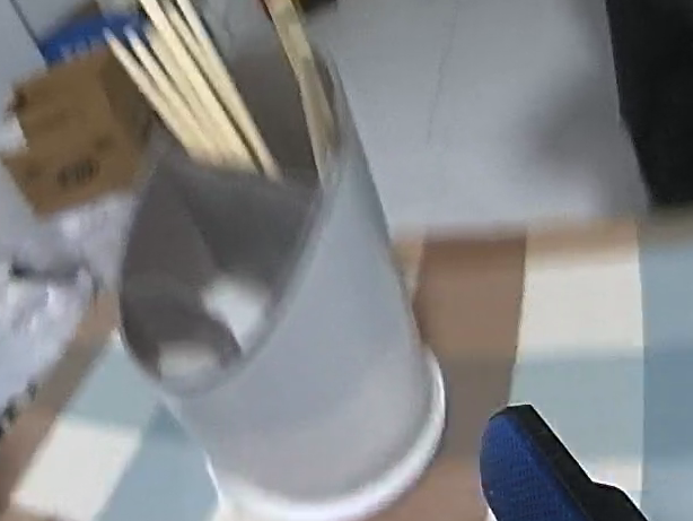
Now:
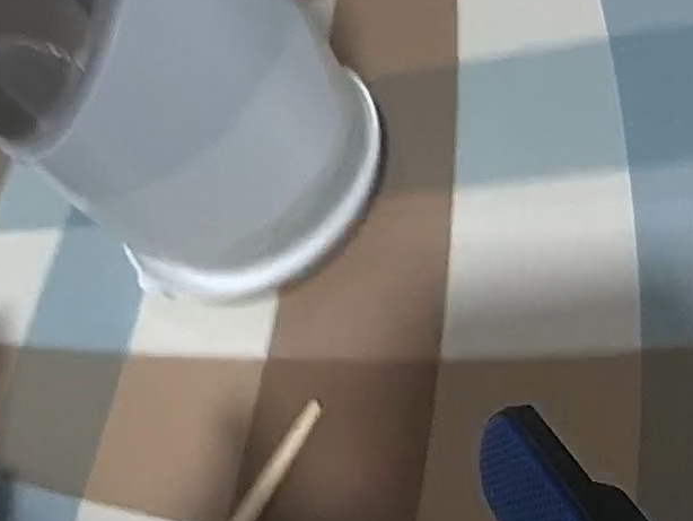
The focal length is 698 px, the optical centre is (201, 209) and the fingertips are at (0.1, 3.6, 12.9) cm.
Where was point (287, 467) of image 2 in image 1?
out of view
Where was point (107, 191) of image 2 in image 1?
[223, 429]
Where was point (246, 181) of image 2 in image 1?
[338, 442]
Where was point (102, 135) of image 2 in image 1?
[240, 390]
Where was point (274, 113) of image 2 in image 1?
[374, 391]
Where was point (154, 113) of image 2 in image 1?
[287, 386]
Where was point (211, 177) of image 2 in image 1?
[313, 436]
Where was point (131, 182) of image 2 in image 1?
[245, 426]
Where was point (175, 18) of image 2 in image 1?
[325, 319]
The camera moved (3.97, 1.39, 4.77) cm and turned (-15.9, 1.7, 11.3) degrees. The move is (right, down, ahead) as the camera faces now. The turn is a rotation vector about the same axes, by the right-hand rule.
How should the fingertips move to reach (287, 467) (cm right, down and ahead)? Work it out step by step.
Match in image 1: out of view, so can't triangulate
Estimated depth ≈ 21.0 cm
Right of the camera ≈ 2.7 cm
Down from the camera ≈ 8.2 cm
From the fingertips = (right, down, depth) − fingertips = (2.7, 8.2, 21.0) − (0.1, 3.6, 12.9) = (2.6, 4.6, 8.1) cm
Between the fingers? no
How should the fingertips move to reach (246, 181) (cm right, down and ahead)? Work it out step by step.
Match in image 1: (338, 442)
Lens distortion: too large to triangulate
Estimated depth ≈ 21.6 cm
Right of the camera = (x − centre x) × depth ÷ focal length = (246 − 201) × 21.6 ÷ 698 = 1.4 cm
Down from the camera = (y − centre y) × depth ÷ focal length = (181 − 209) × 21.6 ÷ 698 = -0.9 cm
From the fingertips = (right, down, depth) − fingertips = (1.4, -0.9, 21.6) − (0.1, 3.6, 12.9) = (1.3, -4.5, 8.7) cm
Between the fingers? no
